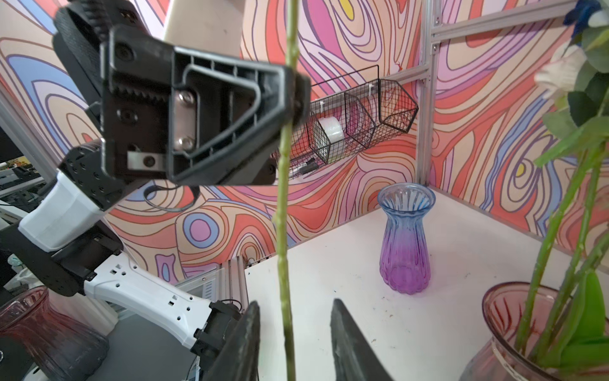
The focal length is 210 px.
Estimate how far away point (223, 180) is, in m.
0.12
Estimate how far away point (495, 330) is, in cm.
21.6
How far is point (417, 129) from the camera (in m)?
0.75
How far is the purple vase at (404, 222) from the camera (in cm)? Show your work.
Physical size ~ 23.2 cm
Edges: (400, 292), (407, 183)
Size in pixels = sqrt((407 - 400)**2 + (292 - 183)**2) = 109 px
Depth = focal length * physical size / size in pixels = 210 * 23.2 / 109 = 44.7 cm
